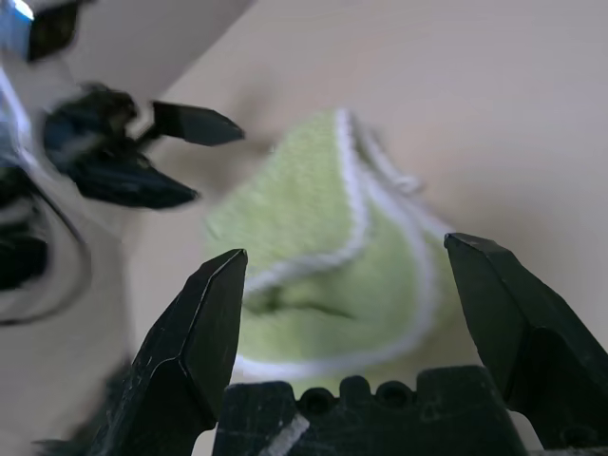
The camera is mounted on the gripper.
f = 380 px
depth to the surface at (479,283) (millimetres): 101
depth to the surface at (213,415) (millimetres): 83
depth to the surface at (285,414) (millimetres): 61
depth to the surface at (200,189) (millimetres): 359
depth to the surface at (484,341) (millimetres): 95
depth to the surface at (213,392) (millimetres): 85
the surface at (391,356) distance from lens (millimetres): 177
